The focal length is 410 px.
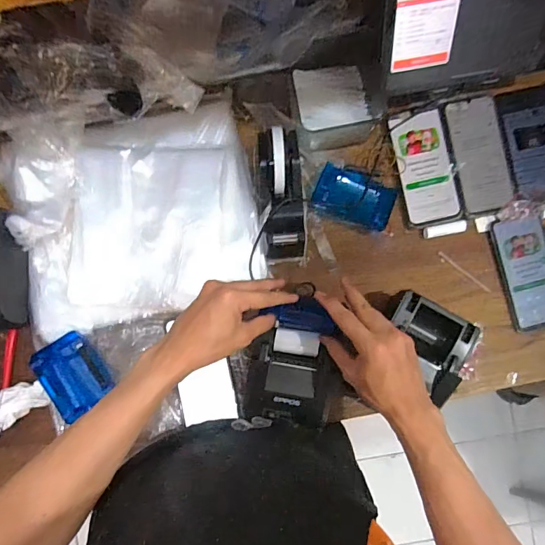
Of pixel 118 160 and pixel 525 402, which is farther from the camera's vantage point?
pixel 525 402

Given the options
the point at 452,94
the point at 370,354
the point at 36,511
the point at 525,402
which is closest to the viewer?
the point at 36,511

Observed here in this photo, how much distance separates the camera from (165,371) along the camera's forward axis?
38.5cm

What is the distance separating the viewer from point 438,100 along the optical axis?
0.613 meters

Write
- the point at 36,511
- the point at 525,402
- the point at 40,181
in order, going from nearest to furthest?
1. the point at 36,511
2. the point at 40,181
3. the point at 525,402

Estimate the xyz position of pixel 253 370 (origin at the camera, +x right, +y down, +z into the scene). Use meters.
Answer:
(-0.025, 0.129, 0.505)

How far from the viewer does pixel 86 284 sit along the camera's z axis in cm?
55.1

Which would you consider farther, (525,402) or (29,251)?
(525,402)

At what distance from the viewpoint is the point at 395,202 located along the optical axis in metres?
0.602

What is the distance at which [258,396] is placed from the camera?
0.498 metres

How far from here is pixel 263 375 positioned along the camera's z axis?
497 millimetres

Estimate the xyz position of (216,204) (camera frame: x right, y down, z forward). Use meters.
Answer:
(-0.074, -0.083, 0.557)

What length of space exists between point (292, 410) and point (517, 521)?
1.284 meters

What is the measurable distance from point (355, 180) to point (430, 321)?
0.223 meters

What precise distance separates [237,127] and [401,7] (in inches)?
9.70

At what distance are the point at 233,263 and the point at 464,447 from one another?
4.025ft

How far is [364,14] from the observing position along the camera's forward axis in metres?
0.553

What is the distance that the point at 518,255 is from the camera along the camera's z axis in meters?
0.594

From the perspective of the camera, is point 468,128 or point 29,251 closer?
point 29,251

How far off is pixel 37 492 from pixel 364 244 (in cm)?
48.5

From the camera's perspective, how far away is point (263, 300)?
44.4cm

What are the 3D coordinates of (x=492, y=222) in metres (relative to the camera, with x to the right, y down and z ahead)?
(0.314, -0.065, 0.600)

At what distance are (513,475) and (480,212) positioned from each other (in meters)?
1.118
